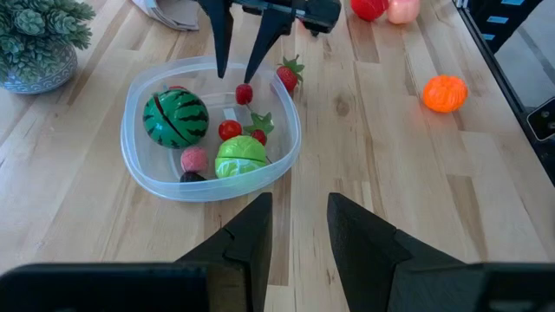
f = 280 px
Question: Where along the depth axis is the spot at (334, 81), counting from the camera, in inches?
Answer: 15.4 inches

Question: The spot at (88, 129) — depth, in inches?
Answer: 12.3 inches

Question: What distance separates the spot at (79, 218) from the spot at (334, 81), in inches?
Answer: 13.3 inches

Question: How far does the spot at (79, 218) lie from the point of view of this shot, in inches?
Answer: 10.2 inches

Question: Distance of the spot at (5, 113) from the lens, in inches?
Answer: 12.3 inches

